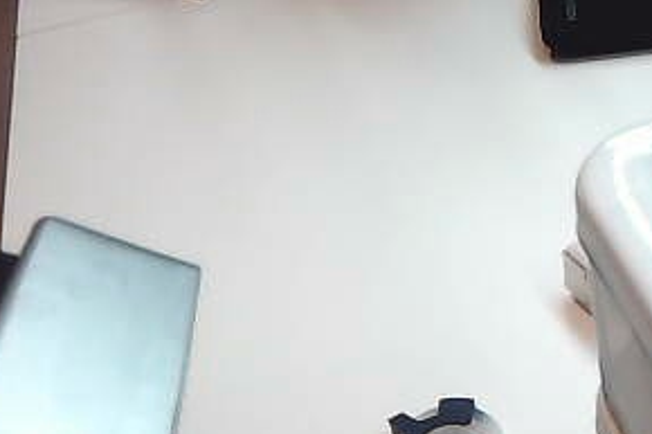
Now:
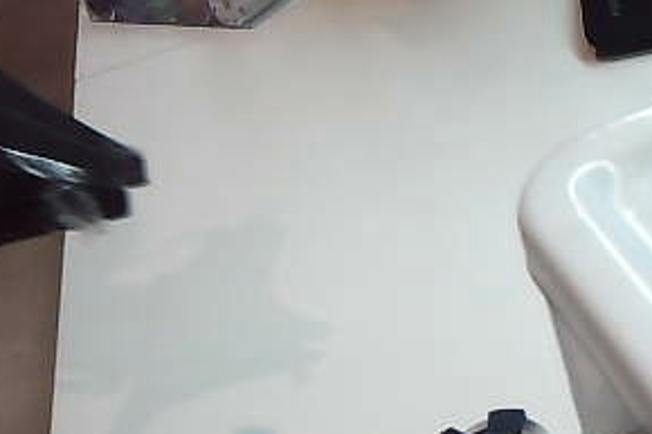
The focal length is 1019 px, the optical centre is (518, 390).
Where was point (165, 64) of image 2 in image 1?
[111, 27]
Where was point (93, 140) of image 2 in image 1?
moved
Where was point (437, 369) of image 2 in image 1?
[386, 355]
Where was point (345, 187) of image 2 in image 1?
[297, 168]
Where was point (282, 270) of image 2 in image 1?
[231, 247]
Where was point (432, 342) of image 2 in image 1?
[382, 328]
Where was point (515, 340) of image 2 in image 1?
[465, 331]
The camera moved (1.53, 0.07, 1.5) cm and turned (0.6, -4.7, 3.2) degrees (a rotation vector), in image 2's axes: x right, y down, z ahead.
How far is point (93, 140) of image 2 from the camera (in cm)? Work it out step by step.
In image 1: it moved, so can't triangulate
Estimated depth ≈ 33.3 cm
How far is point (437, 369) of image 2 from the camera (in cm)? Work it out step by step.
In image 1: (386, 355)
Lens distortion: small
Without the rotation = (386, 355) rotated by (-0.6, 4.7, -3.2) degrees = (469, 371)
Shift in x = 469 − 437 = 32 px
Pixels from centre = 469 − 518 = -49 px
Depth = (focal length × move right − pixels from centre × move ahead) ÷ shift = (1019 × 1.53 − (-49) × 1.5) ÷ 32 = (1559.07 − (-73.5)) ÷ 32 = 1632.57 ÷ 32 = 51.0 cm
